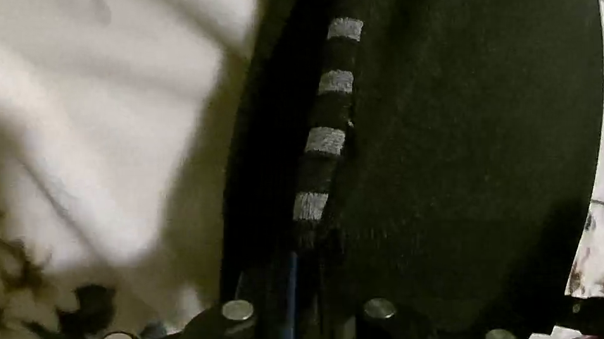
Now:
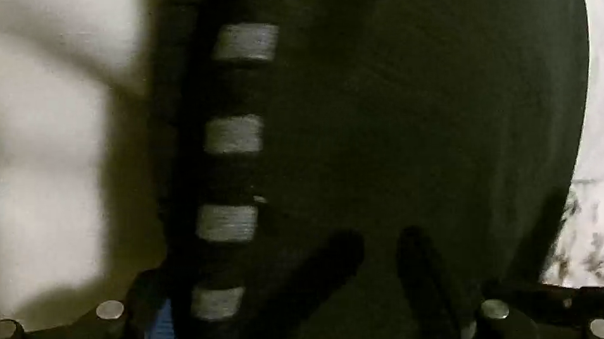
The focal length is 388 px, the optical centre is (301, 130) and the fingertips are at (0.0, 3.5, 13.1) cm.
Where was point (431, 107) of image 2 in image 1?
[465, 105]
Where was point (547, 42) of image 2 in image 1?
[564, 64]
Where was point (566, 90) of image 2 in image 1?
[577, 108]
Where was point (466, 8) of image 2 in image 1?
[499, 29]
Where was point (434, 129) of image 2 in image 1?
[466, 124]
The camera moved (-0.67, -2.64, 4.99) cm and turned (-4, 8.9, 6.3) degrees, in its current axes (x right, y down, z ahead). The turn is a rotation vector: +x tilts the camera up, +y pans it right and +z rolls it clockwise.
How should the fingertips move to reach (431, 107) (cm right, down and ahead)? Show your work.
Match in image 1: (465, 105)
Lens distortion: too large to triangulate
Depth by eye ≈ 12.7 cm
Right of the camera ≈ 4.5 cm
Down from the camera ≈ -0.8 cm
From the fingertips = (right, down, depth) - fingertips = (4.5, -0.8, 12.7) - (0.0, 3.5, 13.1) = (4.5, -4.3, -0.4) cm
Between the fingers? no
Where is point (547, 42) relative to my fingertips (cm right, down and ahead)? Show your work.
Match in image 1: (564, 64)
Lens distortion: too large to triangulate
Depth by eye ≈ 17.0 cm
Right of the camera ≈ 13.0 cm
Down from the camera ≈ -4.6 cm
From the fingertips = (right, down, depth) - fingertips = (13.0, -4.6, 17.0) - (0.0, 3.5, 13.1) = (13.0, -8.1, 3.9) cm
Between the fingers? no
